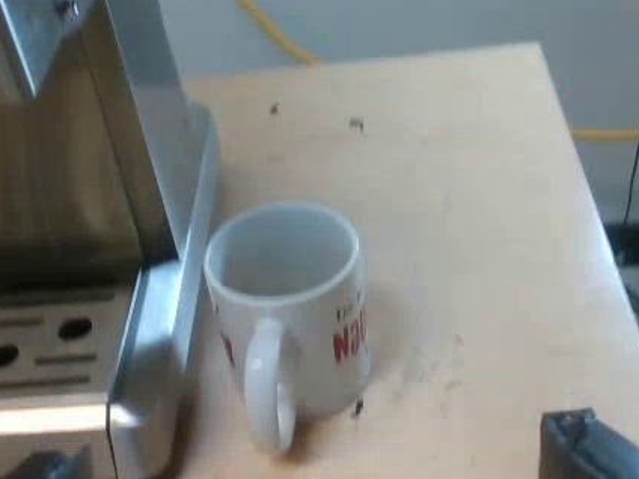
between the surface at (404,433) and the surface at (574,280) which is further from camera
Answer in a sentence. Answer: Between the surface at (404,433) and the surface at (574,280), the greater distance from the camera belongs to the surface at (574,280).
How far does the white mug at (287,305) lie from the point of view of this shot? Answer in a sentence. Answer: The white mug at (287,305) has a depth from the camera of 17.7 inches.
Estimate the distance from the camera to the surface at (507,255). Answer in a sentence. Answer: The surface at (507,255) is at a depth of 23.7 inches.
